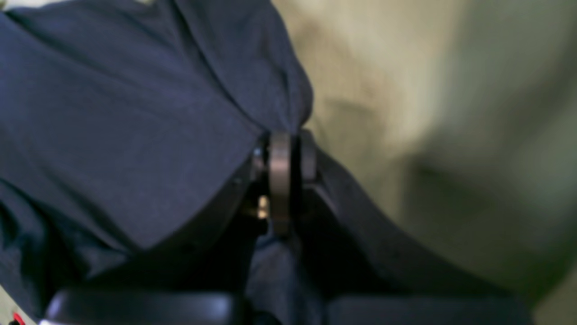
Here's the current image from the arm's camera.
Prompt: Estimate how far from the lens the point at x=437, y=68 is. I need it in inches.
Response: 5.3 in.

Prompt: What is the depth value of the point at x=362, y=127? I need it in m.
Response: 0.143 m.

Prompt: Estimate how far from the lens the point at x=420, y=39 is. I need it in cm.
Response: 13.7 cm.

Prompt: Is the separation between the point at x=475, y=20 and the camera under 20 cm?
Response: Yes.

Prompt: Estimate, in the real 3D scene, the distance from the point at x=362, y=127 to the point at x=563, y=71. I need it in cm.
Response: 9.9 cm.

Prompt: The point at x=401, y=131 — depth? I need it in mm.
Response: 137 mm.

